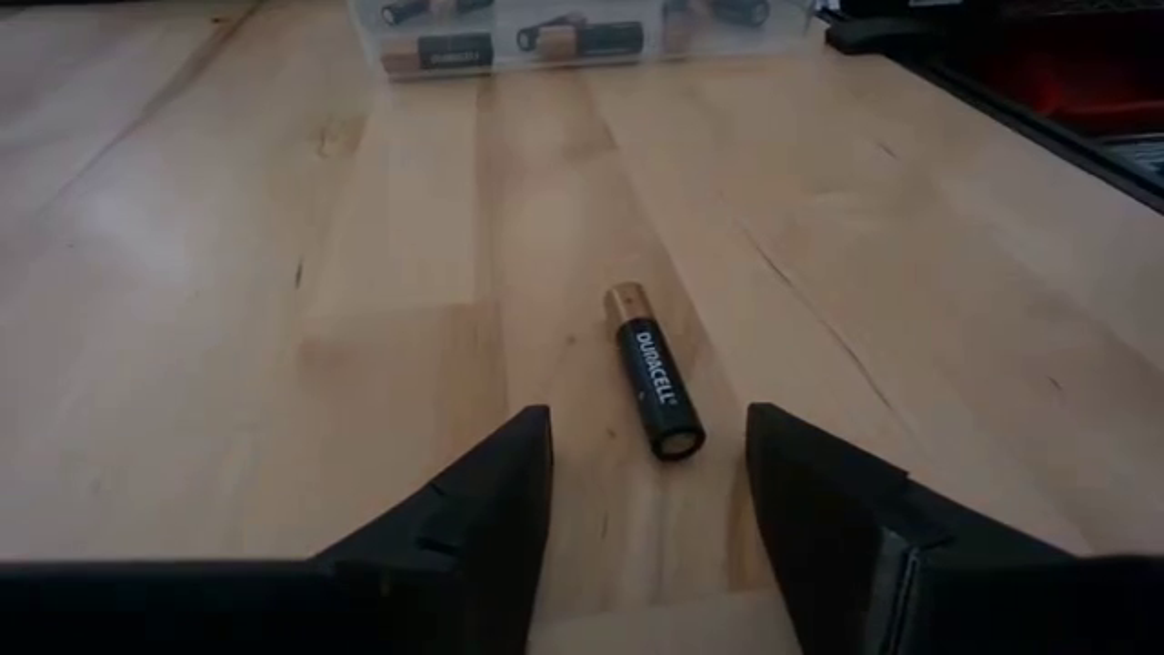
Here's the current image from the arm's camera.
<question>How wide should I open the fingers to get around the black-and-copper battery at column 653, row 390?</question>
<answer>1.0 cm</answer>
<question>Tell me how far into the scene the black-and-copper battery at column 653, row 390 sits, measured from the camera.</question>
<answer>11.2 cm</answer>
